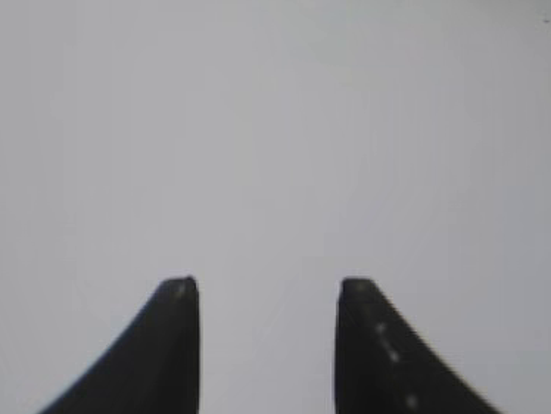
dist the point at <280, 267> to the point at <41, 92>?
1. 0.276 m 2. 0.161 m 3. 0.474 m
2. 0.161 m
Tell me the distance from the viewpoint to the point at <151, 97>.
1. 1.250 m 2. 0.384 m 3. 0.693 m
2. 0.384 m
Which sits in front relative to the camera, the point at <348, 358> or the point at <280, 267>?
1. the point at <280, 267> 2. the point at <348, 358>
2. the point at <348, 358>
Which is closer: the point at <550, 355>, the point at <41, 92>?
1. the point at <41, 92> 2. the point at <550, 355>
2. the point at <550, 355>
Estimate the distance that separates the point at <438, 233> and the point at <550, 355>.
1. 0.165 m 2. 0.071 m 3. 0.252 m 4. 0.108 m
2. 0.071 m
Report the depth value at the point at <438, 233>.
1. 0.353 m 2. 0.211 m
1. 0.353 m
